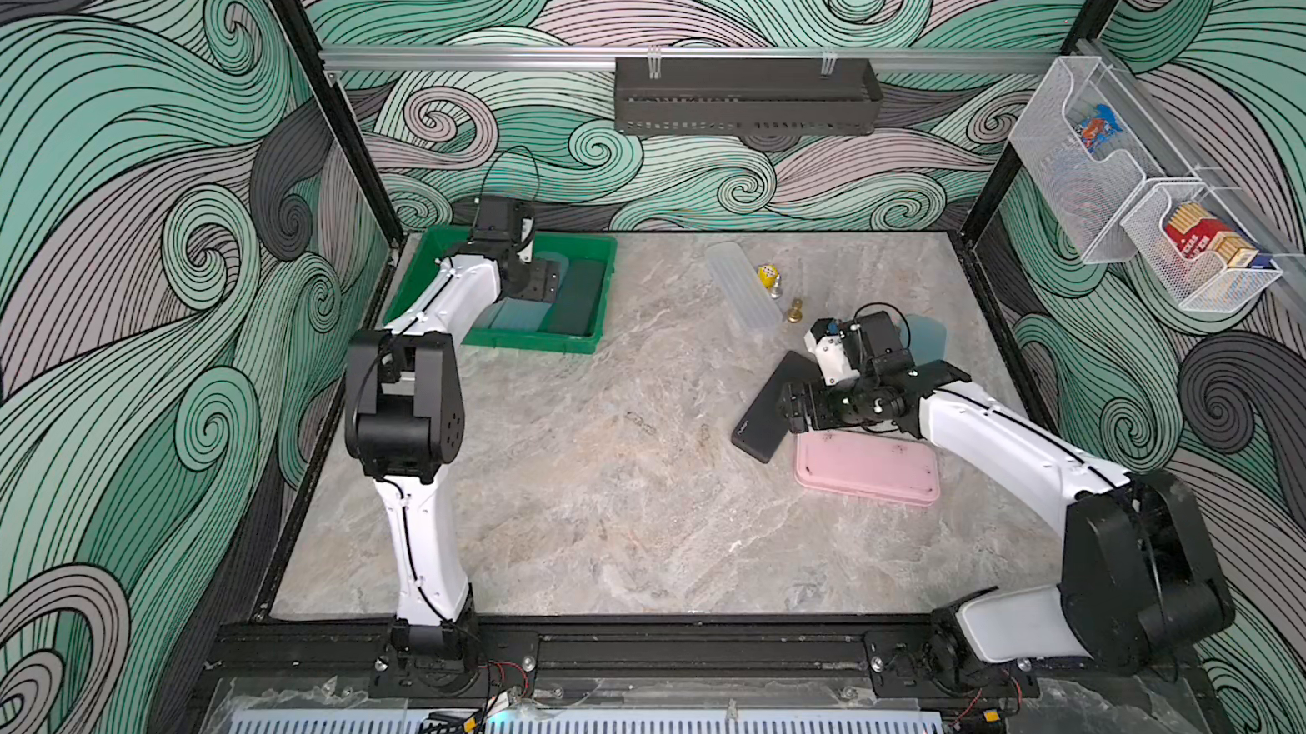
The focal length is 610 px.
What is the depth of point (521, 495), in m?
0.89
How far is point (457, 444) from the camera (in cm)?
58.0
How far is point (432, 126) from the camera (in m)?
1.09
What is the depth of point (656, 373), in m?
1.03
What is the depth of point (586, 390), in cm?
100.5
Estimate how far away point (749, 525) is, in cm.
86.5
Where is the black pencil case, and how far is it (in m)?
(776, 410), 0.871 m
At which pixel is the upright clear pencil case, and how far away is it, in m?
(741, 283), 1.136 m
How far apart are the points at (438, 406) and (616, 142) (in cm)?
69.7
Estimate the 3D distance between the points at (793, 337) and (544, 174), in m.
0.56
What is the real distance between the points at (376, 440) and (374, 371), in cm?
6.3
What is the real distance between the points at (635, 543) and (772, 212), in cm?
70.5
